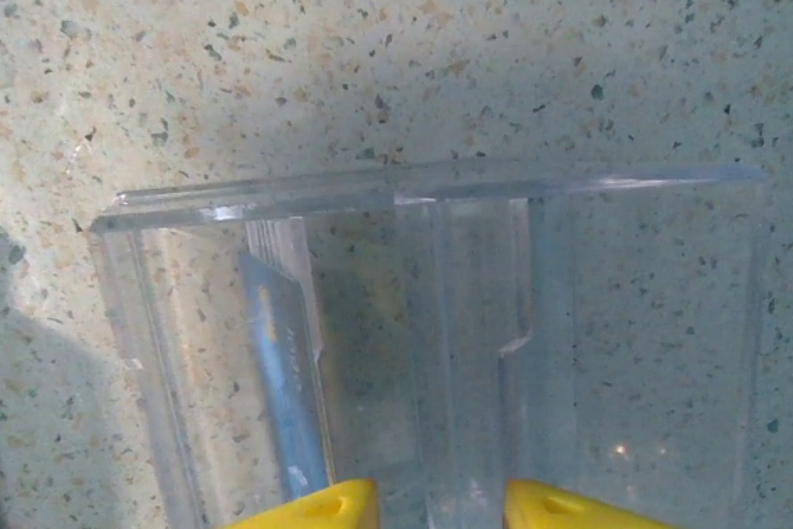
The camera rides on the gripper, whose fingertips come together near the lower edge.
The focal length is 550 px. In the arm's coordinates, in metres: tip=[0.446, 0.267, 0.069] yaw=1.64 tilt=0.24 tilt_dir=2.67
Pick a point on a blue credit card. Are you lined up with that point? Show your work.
Blue credit card: at (274, 297)
Going straight down, the gripper lands at: (414, 382)
Gap right in the picture ≈ -0.034 m
Gap up in the picture ≈ 0.024 m
Picture right, in the arm's axes = (cos(yaw), sin(yaw)) = (cos(1.64), sin(1.64)) = (-0.069, 0.998)
Picture up, in the arm's axes = (-sin(yaw), cos(yaw)) = (-0.998, -0.069)
Move = gap right * picture right + gap up * picture up = -0.034 * (-0.069, 0.998) + 0.024 * (-0.998, -0.069) = (-0.022, -0.036) m
Target = tip + move = (0.446, 0.267) + (-0.022, -0.036) = (0.424, 0.231) m
Length of the move = sqrt((-0.022)^2 + (-0.036)^2) = 0.042 m
Lined up (within 0.02 m)? 0.042 >= 0.02, so no
